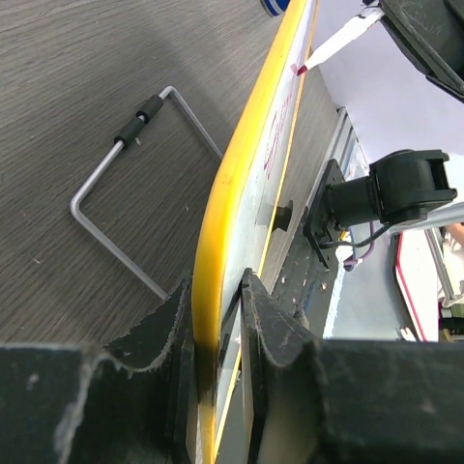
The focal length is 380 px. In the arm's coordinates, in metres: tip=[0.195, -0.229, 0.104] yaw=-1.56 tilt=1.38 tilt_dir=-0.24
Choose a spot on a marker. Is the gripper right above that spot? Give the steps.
Marker: at (360, 23)
Where the gripper would land: (81, 309)
Offset right in the picture ≈ 0.052 m
Offset up in the picture ≈ 0.144 m
Picture right, in the arm's axes = (cos(yaw), sin(yaw)) = (cos(-1.56), sin(-1.56)) = (0.011, -1.000)
Picture up, in the arm's axes = (-sin(yaw), cos(yaw)) = (1.000, 0.011)
Move = offset right * picture right + offset up * picture up = 0.052 * (0.011, -1.000) + 0.144 * (1.000, 0.011) = (0.145, -0.050) m
Target = tip + move = (0.195, -0.229) + (0.145, -0.050) = (0.340, -0.279) m
Distance to move = sqrt(0.145^2 + (-0.050)^2) = 0.153 m
Lined up (within 0.02 m)? 0.153 >= 0.02, so no
